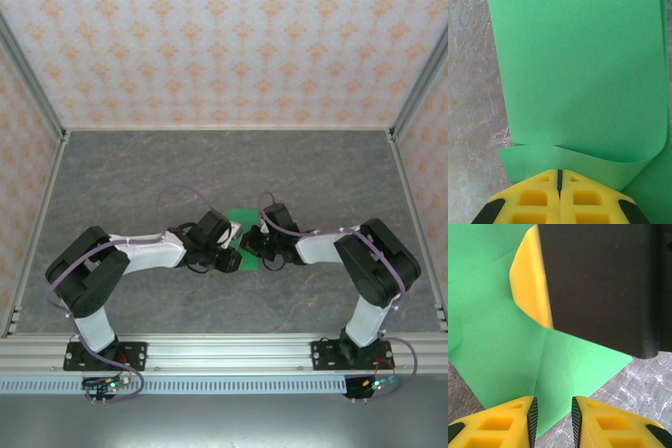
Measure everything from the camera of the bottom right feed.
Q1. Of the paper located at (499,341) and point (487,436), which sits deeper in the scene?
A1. the paper located at (499,341)

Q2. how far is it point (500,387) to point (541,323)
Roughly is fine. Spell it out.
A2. five centimetres

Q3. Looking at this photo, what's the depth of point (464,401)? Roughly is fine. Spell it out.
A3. nine centimetres

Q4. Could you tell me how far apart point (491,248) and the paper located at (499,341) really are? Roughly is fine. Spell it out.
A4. five centimetres

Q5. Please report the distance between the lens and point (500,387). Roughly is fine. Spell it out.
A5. nine centimetres

